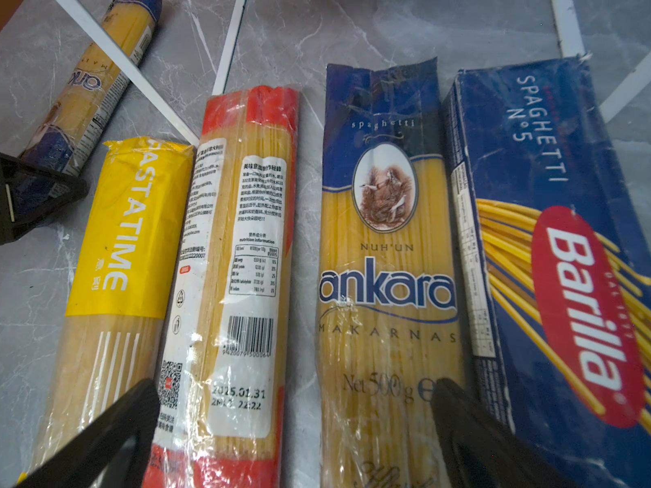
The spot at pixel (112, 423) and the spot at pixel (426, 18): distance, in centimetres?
Around 31.8 cm, point to point.

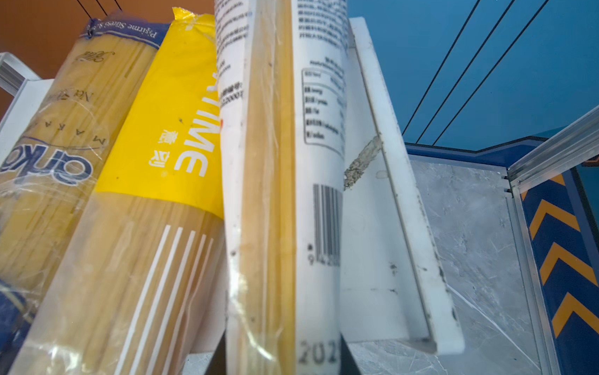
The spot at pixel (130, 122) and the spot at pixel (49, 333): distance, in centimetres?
Around 9.4 cm, point to point.

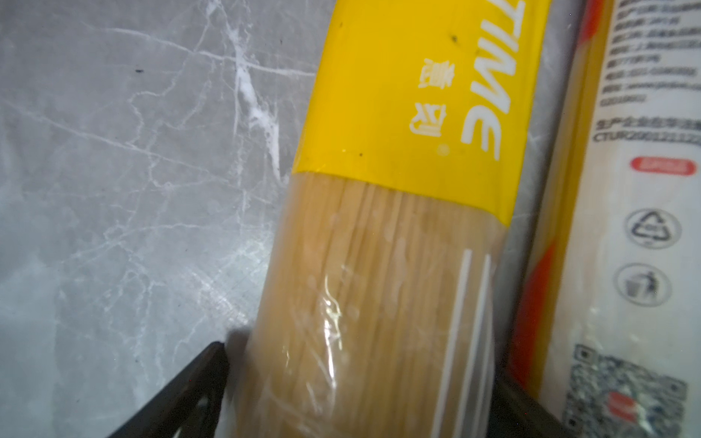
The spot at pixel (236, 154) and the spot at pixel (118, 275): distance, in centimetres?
Around 6.7 cm, point to point.

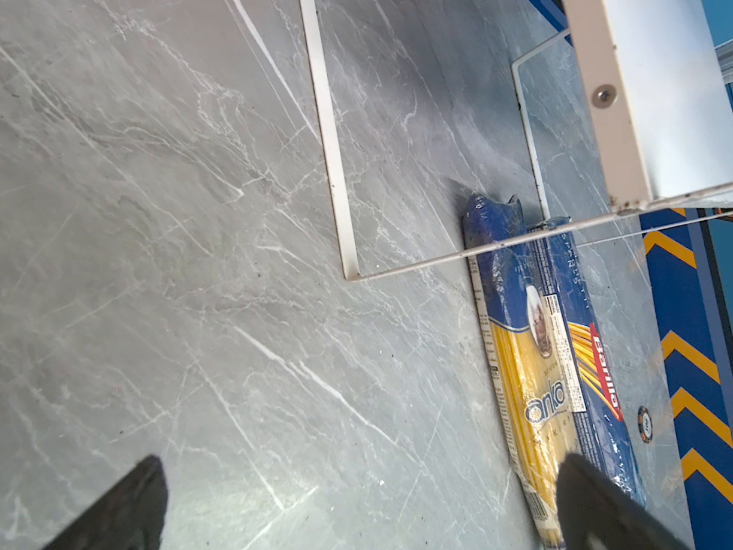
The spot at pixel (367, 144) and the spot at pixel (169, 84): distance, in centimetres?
Around 13.1 cm, point to point.

